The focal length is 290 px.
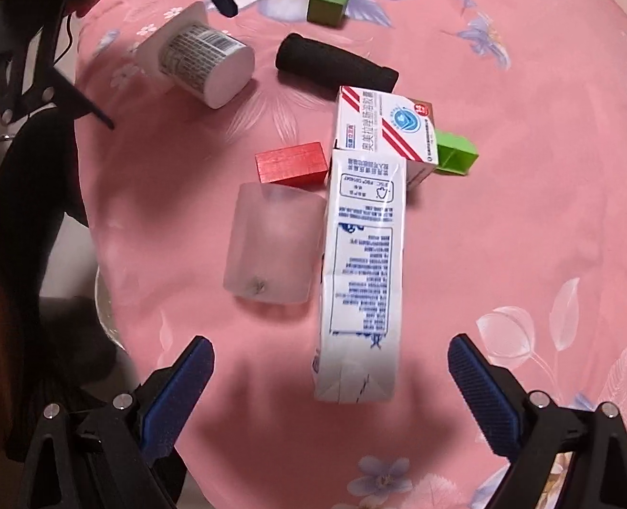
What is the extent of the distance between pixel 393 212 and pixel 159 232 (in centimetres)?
14.3

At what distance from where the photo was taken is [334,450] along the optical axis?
0.153 meters

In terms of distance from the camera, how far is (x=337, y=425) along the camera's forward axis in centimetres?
15.7

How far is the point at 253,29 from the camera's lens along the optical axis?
194mm

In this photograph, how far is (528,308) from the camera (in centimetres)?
16.8

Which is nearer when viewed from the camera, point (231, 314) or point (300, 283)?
point (300, 283)

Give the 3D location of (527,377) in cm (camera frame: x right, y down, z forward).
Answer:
(15.7, 9.1, 15.9)

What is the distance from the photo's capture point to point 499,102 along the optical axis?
193mm

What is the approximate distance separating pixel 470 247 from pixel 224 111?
0.194 meters

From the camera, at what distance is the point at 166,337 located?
0.168m

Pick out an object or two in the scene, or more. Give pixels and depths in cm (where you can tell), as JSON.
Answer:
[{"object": "red block", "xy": [293, 169], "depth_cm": 16.1}, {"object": "light green block", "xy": [455, 152], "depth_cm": 16.9}, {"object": "clear plastic cup", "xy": [274, 245]}, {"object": "small red-striped box", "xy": [388, 130], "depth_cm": 13.9}, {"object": "tall milk carton", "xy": [362, 276], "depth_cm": 12.7}]

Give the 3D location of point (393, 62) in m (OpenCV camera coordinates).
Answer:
(0.064, -0.159, 0.197)

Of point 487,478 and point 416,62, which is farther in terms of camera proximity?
point 416,62

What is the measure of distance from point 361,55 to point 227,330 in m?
0.228

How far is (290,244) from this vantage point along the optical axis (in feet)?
0.442

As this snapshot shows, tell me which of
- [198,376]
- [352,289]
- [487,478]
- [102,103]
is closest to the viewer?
[198,376]

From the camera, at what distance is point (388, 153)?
13.7 centimetres

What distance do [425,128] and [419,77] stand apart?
95mm
